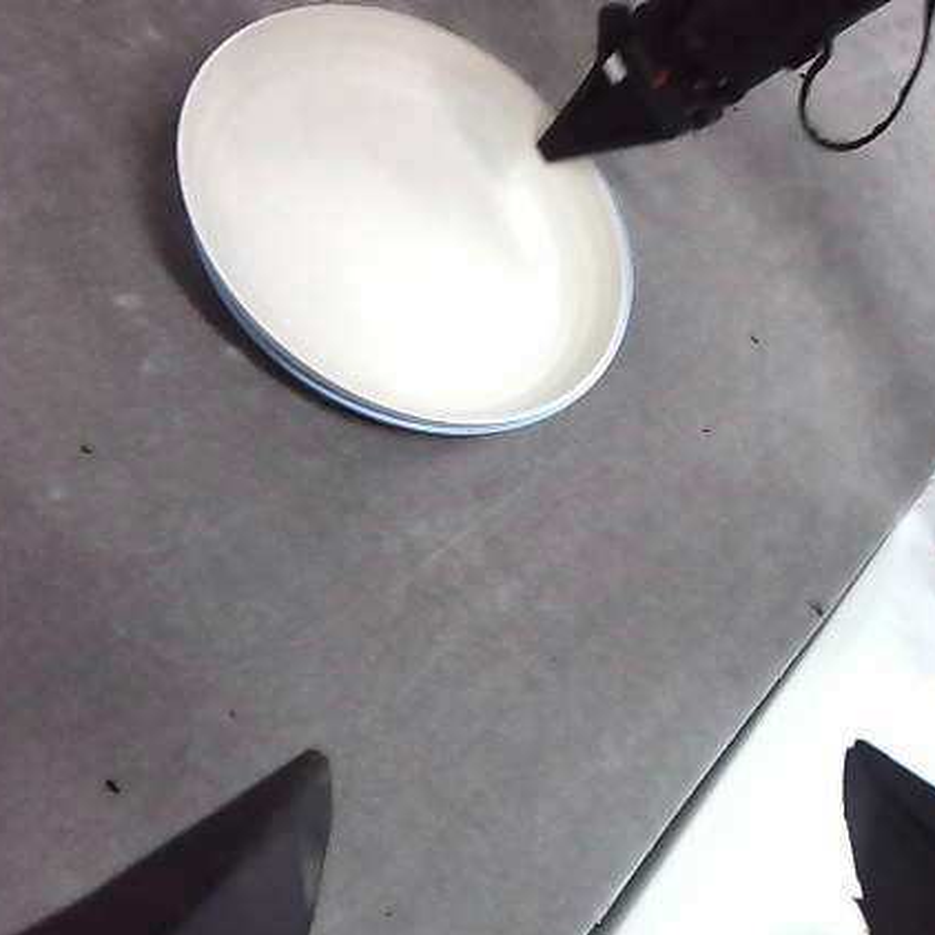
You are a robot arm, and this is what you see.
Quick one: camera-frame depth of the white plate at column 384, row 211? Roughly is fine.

48 cm.

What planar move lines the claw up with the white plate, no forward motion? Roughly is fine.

Left: 10 cm, then up: 5 cm.

